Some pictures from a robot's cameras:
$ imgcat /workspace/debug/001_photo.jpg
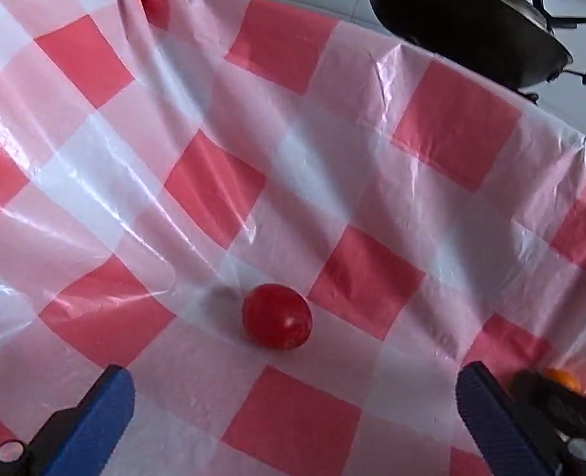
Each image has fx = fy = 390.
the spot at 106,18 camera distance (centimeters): 20.5
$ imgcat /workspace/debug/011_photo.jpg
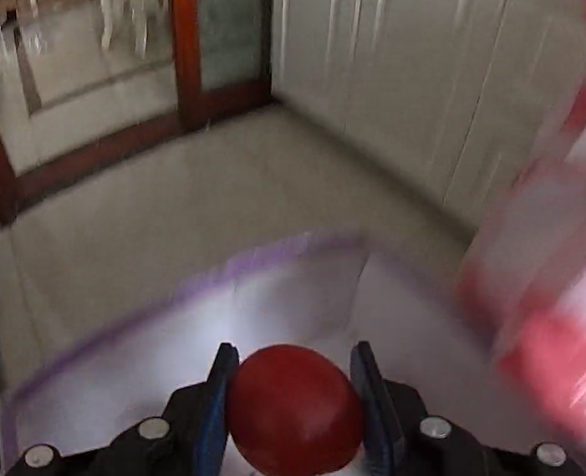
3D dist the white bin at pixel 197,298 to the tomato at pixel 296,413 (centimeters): 13.2
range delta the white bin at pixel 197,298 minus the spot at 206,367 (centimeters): -3.9
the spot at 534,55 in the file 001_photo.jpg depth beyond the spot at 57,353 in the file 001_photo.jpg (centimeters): 20.2
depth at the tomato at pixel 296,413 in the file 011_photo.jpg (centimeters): 9.1
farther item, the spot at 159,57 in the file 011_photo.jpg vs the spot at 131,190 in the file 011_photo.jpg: spot at 159,57 in the file 011_photo.jpg
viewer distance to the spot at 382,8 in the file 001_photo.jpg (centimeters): 43.3
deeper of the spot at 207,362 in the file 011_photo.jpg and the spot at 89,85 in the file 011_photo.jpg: spot at 89,85 in the file 011_photo.jpg
